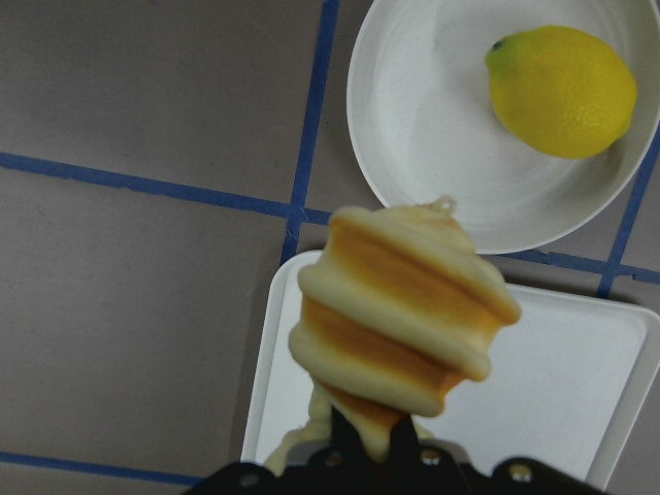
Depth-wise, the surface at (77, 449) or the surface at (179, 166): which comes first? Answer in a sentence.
Of the surface at (77, 449) and the surface at (179, 166), the one in front from the camera's view is the surface at (179, 166).
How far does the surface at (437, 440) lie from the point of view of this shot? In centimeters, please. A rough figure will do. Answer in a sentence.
Looking through the camera, the surface at (437, 440) is about 12 cm away.
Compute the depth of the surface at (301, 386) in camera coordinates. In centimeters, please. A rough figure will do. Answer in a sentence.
From where the picture was taken, the surface at (301, 386) is about 37 cm away.
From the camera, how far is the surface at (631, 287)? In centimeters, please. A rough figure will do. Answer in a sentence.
The distance from the camera to the surface at (631, 287) is 36 cm.
